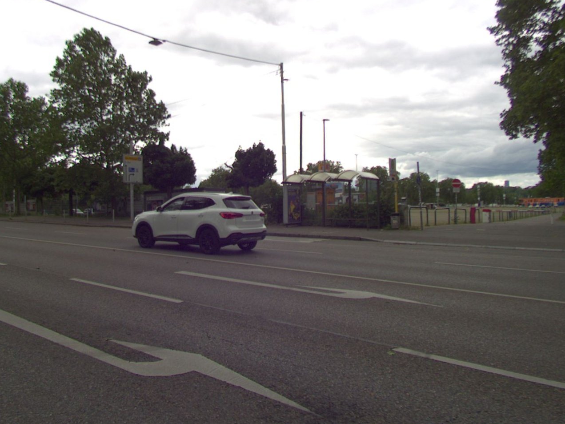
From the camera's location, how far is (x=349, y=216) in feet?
75.3

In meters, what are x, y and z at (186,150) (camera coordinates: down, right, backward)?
(-4.31, -6.93, -31.17)

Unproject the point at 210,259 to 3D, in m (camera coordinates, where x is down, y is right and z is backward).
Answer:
(1.10, -1.74, -10.54)

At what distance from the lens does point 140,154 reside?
30533 millimetres

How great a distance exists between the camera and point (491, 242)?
1621 cm

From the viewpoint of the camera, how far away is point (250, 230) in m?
10.9

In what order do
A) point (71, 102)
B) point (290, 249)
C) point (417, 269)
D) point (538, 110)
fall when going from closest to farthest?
point (417, 269)
point (290, 249)
point (538, 110)
point (71, 102)

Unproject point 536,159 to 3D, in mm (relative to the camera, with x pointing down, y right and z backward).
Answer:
(-8875, 43690, -81747)

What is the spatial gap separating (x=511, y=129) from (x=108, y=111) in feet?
89.2

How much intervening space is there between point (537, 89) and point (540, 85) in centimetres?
42

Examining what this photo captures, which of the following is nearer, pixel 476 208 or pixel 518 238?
pixel 518 238

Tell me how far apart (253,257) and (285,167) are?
1432 cm

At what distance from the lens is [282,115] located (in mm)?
24940

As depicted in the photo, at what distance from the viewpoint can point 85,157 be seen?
30516mm

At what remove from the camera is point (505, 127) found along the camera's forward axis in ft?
95.3

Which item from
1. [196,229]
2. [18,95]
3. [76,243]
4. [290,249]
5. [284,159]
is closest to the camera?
[196,229]

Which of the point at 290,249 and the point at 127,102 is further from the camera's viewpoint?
the point at 127,102

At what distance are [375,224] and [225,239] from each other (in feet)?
41.1

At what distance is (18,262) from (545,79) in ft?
73.4

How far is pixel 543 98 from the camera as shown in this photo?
20.3 metres

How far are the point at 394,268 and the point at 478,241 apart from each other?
26.9ft

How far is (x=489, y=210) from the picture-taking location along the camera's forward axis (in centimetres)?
3772

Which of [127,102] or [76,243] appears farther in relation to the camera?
[127,102]
